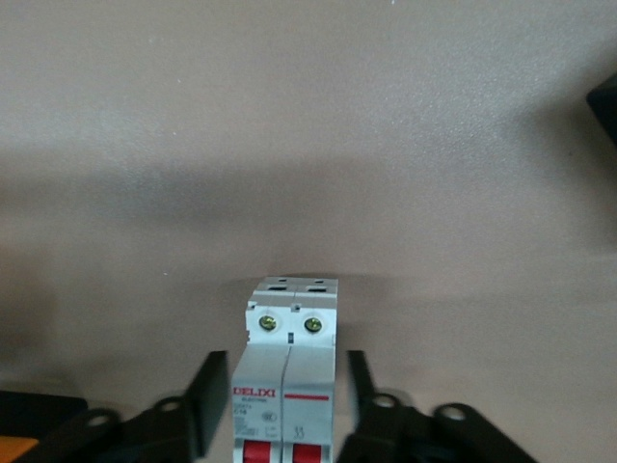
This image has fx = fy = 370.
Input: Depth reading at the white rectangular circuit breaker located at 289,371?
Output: 5.2 inches from the camera.
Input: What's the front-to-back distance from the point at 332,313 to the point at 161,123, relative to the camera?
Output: Estimated 1.2 inches.
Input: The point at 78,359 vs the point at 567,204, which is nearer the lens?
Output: The closer one is the point at 567,204.
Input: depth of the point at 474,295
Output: I'd estimate 7.0 inches.
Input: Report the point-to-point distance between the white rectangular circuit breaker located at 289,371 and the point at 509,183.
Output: Roughly 4.9 inches.
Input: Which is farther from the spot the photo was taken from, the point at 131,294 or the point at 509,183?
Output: The point at 131,294, by depth.
